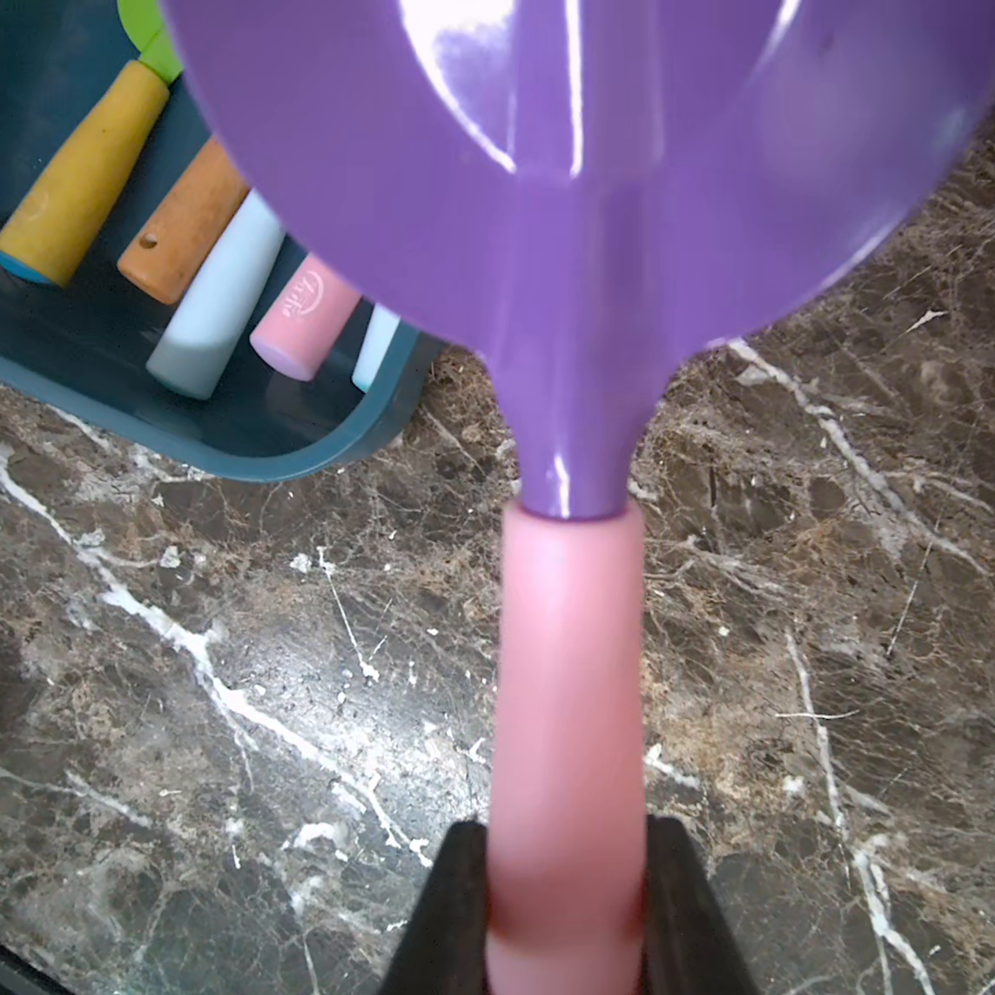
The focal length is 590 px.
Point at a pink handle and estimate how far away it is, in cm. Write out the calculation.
Location: (566, 817)
Endpoints: (492, 772), (643, 774)
Size in the image = √((643 - 492)² + (774 - 772)²) = 151 px
Physical size ≈ 1.9 cm
Distance from the camera = focal length · physical size / size in the image = 590 · 1.9 / 151 = 7.4 cm
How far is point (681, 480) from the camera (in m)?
0.26
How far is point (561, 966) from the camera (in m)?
0.07
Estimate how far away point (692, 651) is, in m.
0.26
